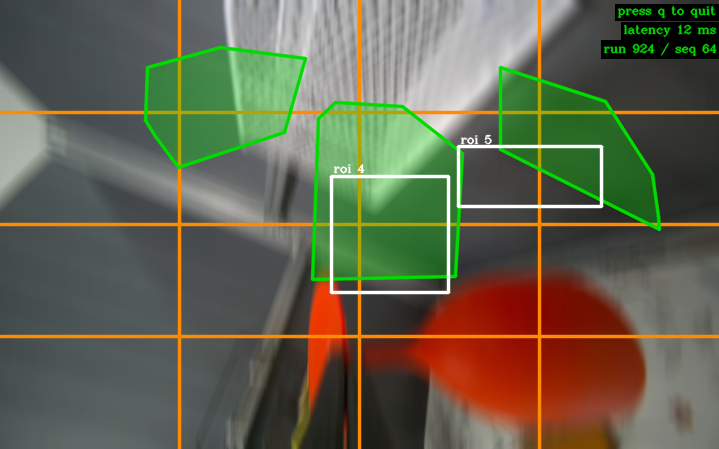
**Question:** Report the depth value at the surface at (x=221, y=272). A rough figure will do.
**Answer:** 0.55 metres

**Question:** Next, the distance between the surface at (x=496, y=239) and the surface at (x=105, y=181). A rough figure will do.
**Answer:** 0.79 metres

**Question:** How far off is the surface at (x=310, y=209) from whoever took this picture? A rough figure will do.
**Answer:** 0.53 metres

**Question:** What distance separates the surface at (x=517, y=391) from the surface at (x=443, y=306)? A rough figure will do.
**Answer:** 0.04 metres

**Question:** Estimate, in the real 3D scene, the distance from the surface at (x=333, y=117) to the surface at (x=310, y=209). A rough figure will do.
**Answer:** 0.40 metres

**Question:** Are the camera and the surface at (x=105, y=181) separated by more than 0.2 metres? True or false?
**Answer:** true

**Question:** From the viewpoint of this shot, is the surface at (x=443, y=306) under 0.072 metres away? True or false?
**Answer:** false

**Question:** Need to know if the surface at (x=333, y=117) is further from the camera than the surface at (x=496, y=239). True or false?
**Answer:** false

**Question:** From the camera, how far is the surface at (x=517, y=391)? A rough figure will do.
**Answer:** 0.09 metres

